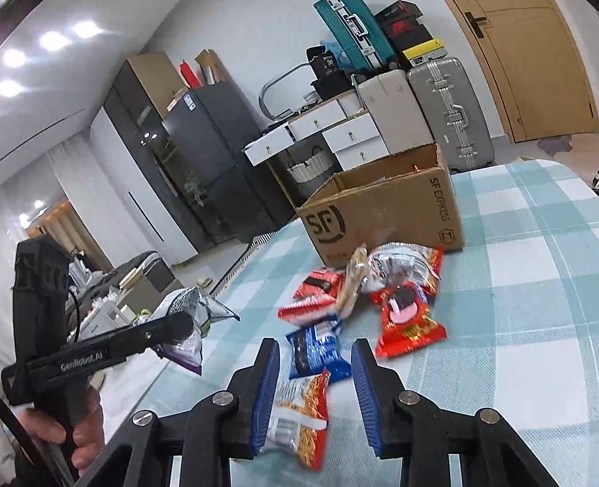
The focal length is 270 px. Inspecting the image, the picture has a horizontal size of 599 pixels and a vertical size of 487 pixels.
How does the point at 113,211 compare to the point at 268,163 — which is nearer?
the point at 268,163

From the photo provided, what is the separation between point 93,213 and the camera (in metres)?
3.16

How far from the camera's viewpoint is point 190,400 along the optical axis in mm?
353

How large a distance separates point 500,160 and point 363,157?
3.476 feet

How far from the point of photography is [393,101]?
1567mm

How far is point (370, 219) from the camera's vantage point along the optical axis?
36.1cm

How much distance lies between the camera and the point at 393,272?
0.988 ft

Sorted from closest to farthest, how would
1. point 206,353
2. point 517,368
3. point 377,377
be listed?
point 377,377
point 517,368
point 206,353

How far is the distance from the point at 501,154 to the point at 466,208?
6.205ft

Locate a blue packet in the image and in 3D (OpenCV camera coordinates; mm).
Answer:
(317, 351), at (19, 113, 273)

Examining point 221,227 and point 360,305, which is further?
point 221,227

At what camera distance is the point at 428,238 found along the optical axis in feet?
1.10

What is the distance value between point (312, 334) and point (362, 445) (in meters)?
0.14

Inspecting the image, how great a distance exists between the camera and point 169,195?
10.181 feet

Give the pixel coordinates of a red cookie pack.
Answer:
(409, 324)

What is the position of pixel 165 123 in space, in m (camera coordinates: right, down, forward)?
(-1.415, -1.306, 2.440)

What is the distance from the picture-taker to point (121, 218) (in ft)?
11.34

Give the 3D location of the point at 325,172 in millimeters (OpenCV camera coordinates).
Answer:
(204, -584, 2192)

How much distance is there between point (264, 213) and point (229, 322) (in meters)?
2.12
